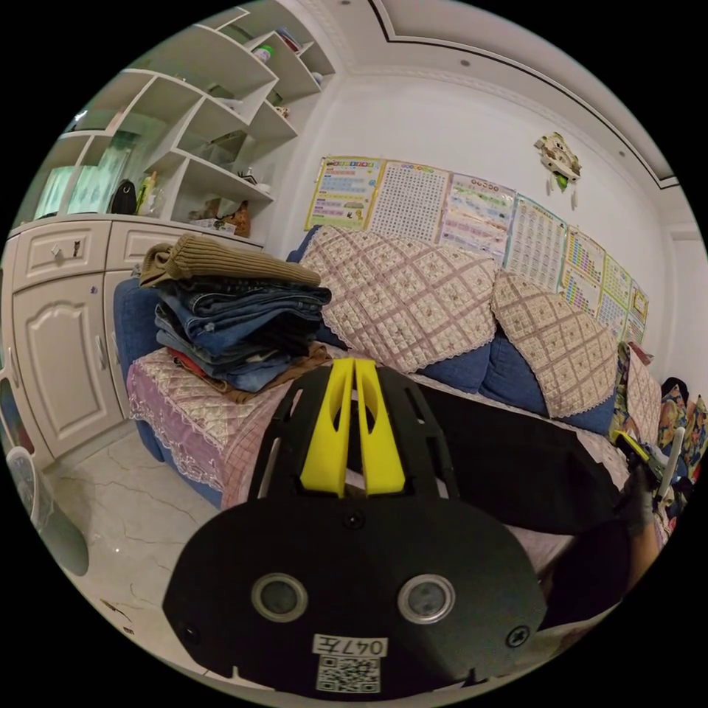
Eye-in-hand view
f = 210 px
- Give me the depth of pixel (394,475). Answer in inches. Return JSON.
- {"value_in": 2.5}
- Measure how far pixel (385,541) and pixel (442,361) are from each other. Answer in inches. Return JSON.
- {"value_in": 37.4}
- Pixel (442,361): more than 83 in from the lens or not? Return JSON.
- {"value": false}
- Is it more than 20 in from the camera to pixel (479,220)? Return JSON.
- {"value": true}
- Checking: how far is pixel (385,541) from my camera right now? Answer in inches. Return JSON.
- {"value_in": 1.6}
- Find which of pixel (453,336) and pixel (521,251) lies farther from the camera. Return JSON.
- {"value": "pixel (521,251)"}
